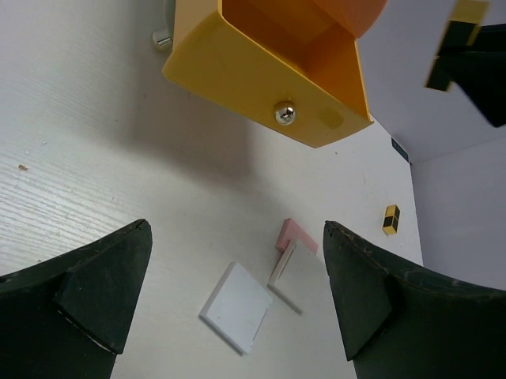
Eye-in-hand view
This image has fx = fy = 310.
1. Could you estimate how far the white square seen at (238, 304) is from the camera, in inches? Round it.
14
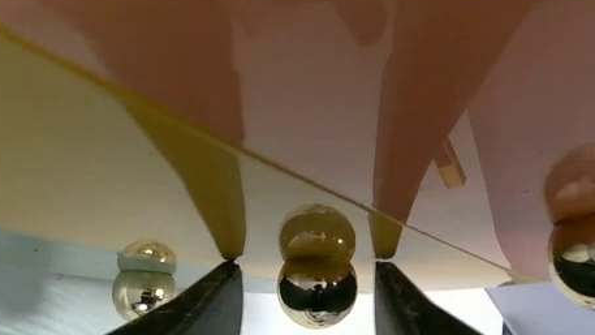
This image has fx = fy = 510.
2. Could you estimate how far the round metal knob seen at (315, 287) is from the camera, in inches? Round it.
6
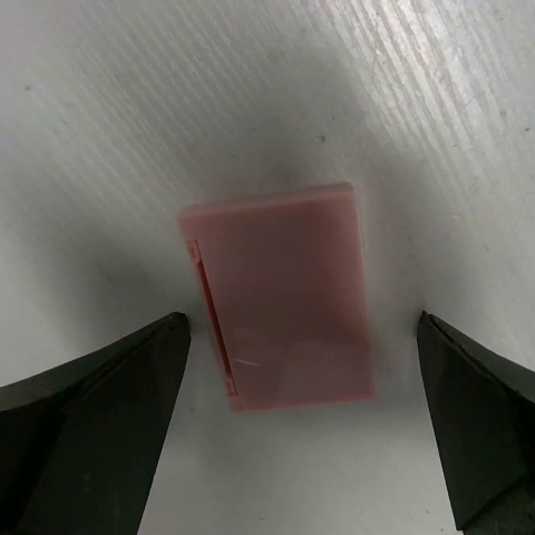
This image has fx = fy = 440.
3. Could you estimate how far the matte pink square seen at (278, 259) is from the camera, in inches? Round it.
5
